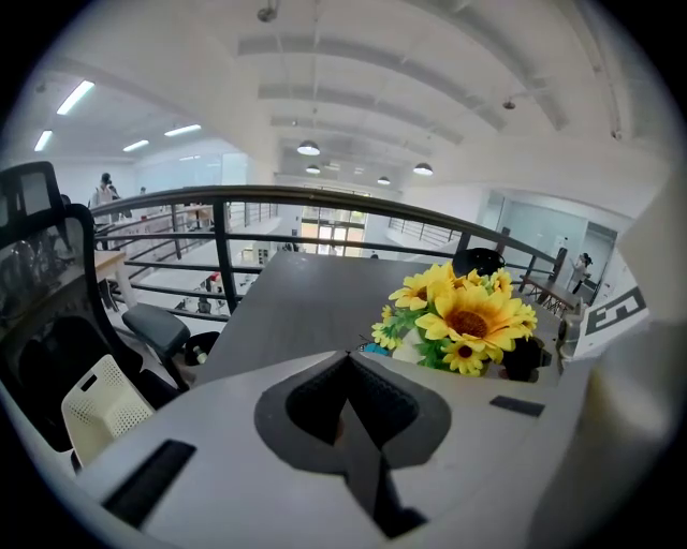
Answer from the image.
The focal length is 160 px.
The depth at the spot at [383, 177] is 20.9 feet.
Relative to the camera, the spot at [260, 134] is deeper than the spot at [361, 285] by 10.2 feet.
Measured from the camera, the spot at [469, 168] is 12.2 feet away.
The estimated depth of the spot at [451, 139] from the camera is 12.2 feet.
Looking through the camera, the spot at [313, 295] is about 1.3 feet away.
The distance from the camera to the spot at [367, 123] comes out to 12.8 feet.
